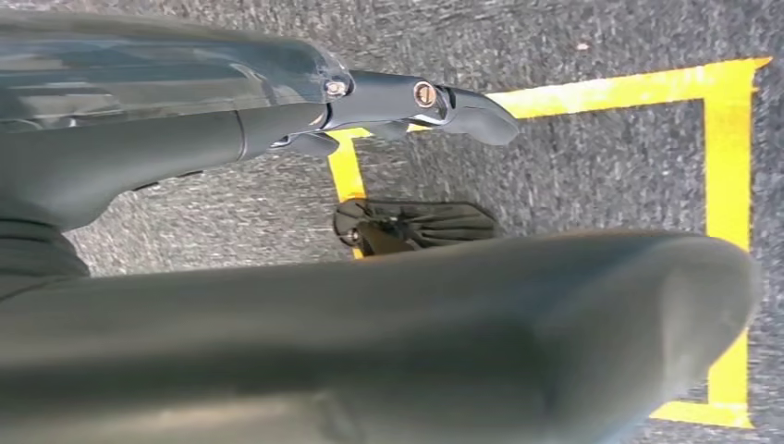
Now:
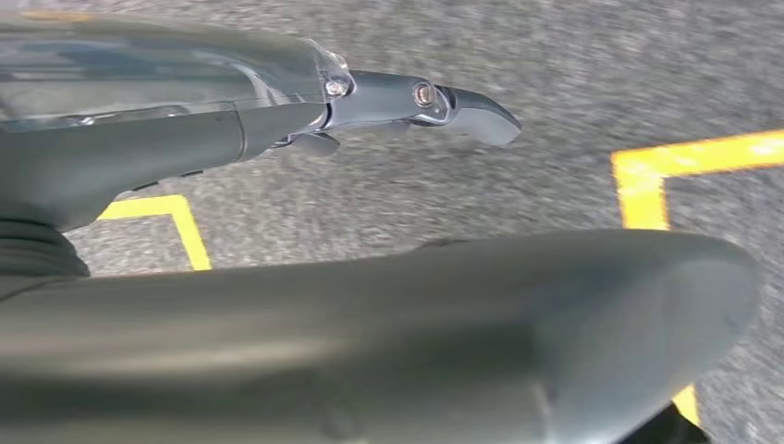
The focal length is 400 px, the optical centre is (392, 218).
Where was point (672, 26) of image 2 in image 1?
out of view
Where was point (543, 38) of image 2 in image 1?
out of view
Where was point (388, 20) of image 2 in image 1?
out of view
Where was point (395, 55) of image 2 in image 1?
out of view
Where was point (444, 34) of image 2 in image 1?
out of view
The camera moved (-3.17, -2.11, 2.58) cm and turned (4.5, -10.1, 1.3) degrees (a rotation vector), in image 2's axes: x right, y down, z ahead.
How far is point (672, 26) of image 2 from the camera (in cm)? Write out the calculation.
Match in image 1: out of view, so can't triangulate
Estimated depth ≈ 27.8 cm
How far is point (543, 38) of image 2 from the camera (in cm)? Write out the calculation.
Match in image 1: out of view, so can't triangulate
Estimated depth ≈ 30.8 cm
